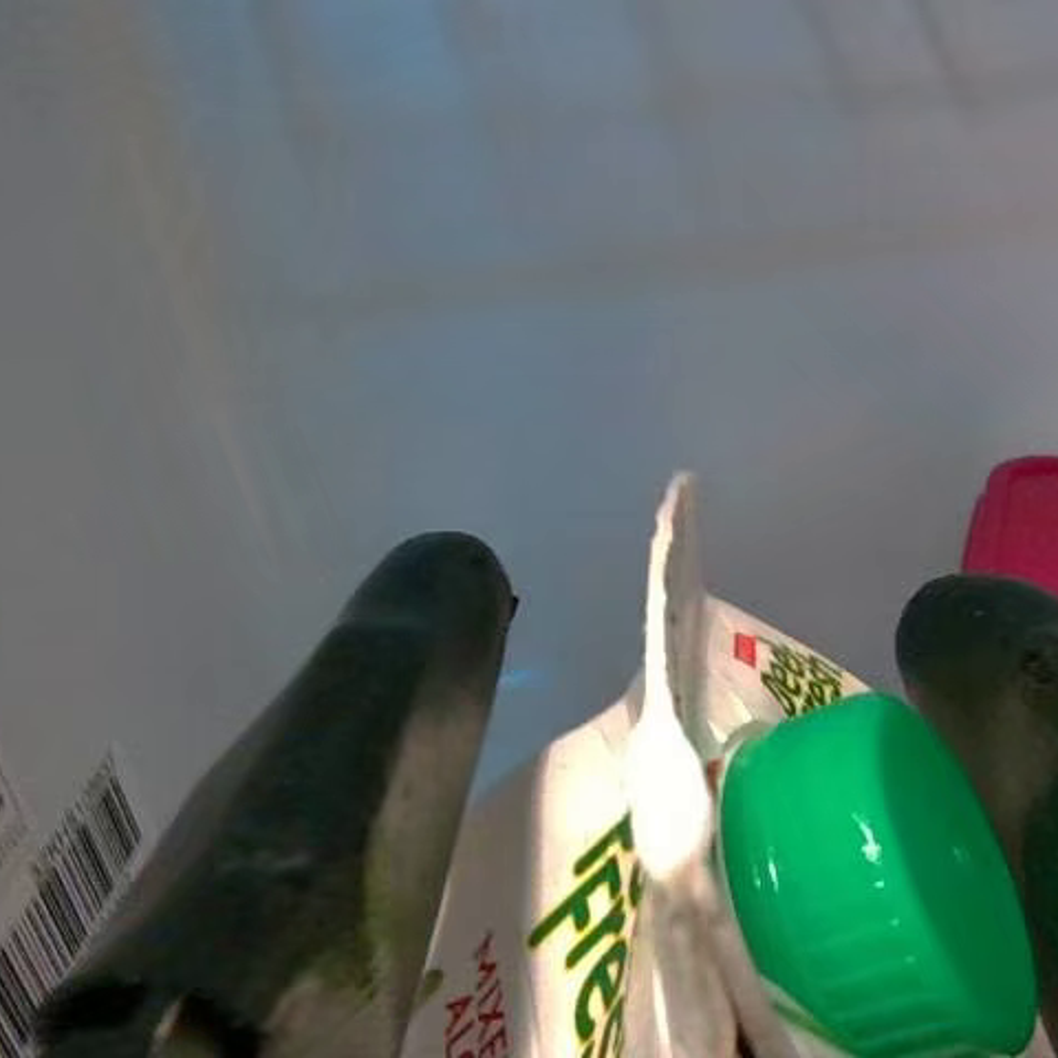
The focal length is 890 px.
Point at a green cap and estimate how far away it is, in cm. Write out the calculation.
Location: (871, 884)
Edge pixels: (746, 942), (999, 850)
Size in the image = sqrt((999 - 746)**2 + (942 - 850)**2) = 269 px
True size ~ 2.3 cm
Depth = focal length * true size / size in the image = 890 * 2.3 / 269 = 7.6 cm
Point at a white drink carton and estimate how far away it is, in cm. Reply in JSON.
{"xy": [574, 924], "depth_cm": 8.6}
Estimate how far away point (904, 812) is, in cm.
7.3
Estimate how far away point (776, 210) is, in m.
0.19
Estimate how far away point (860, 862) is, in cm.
7.0
